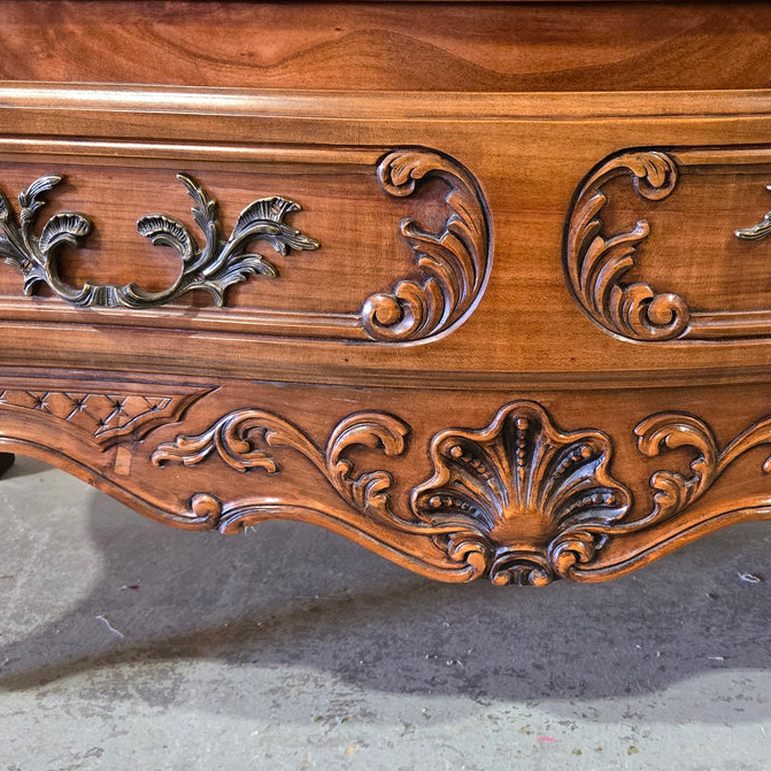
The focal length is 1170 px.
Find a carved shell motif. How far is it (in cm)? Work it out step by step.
Pixel: (521, 496)
Endpoints: (413, 491), (630, 500)
Size in the image = sqrt((630 - 413)^2 + (500 - 491)^2) = 217 px
Physical size ≈ 15.2 cm
Depth = focal length * physical size / size in the image = 1170 * 15.2 / 217 = 82.0 cm
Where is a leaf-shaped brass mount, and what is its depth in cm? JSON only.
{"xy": [155, 228], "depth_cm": 73.4}
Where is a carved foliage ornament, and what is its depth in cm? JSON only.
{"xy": [513, 482], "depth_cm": 81.5}
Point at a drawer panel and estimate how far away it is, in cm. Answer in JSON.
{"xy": [123, 232], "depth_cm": 74.6}
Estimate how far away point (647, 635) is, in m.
1.085
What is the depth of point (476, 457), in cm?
81.2
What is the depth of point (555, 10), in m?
0.684
